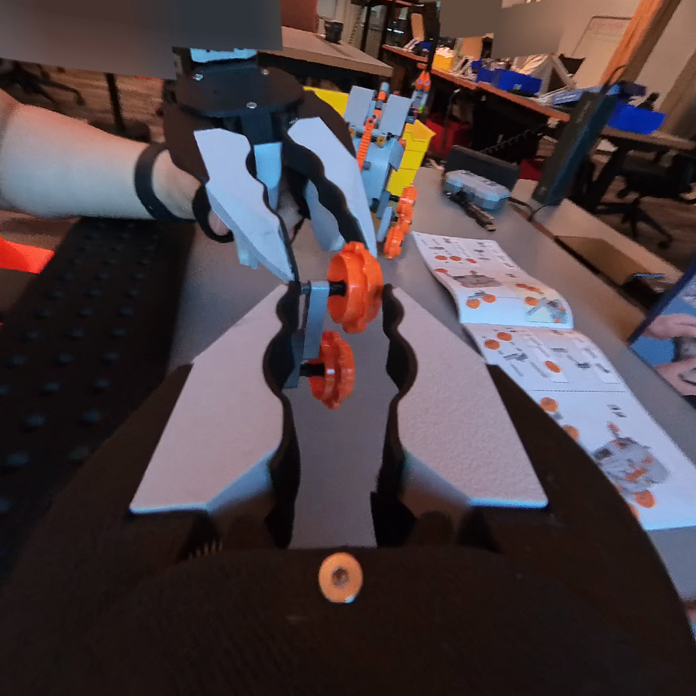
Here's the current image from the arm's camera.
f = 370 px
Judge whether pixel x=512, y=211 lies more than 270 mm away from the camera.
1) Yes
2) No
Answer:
1)
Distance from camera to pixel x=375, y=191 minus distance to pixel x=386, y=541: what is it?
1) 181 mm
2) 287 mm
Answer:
1)
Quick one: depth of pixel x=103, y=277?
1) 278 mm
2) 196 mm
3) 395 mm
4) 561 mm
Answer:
1)
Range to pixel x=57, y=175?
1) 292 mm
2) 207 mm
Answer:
1)
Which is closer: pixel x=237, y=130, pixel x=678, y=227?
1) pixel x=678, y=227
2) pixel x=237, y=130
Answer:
2)
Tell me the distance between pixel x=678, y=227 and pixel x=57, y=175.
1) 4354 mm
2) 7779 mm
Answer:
1)
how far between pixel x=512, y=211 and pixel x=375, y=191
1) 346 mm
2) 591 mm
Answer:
1)
